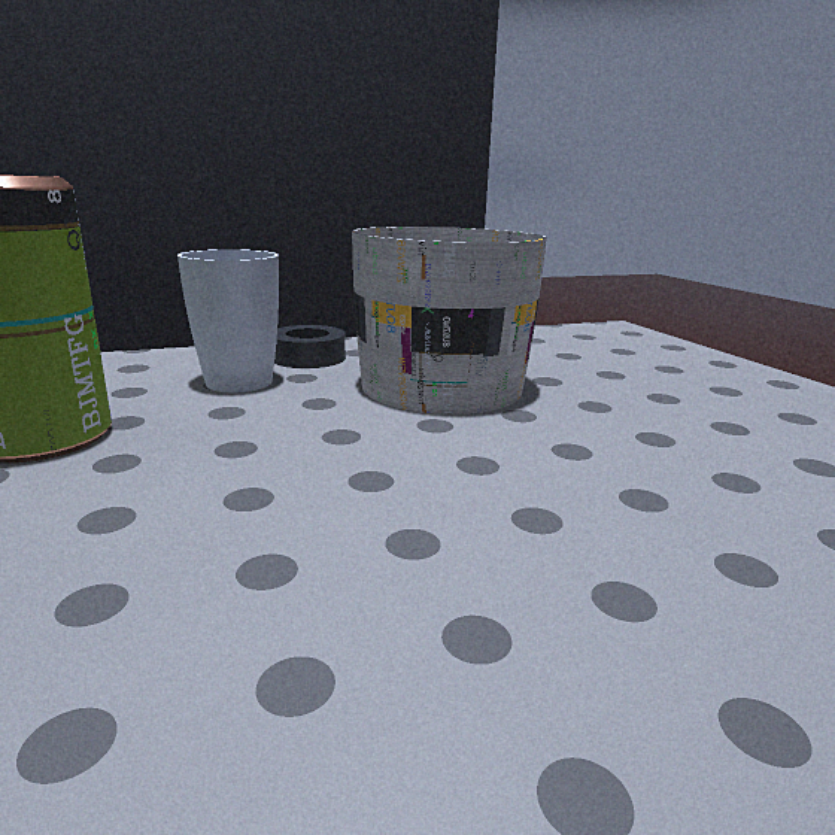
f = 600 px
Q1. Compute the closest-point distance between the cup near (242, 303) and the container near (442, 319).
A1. 4.6 cm

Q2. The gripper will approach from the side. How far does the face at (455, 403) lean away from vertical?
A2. 6°

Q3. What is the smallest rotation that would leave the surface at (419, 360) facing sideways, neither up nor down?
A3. 4°

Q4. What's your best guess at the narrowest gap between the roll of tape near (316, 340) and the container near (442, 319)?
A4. 3.2 cm

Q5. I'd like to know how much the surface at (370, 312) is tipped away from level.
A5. 87°

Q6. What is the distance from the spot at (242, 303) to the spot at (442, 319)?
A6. 11.8 cm

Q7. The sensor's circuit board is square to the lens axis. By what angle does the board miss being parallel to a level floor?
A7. 69°

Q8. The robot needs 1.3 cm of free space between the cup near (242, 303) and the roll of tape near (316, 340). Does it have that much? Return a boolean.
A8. true

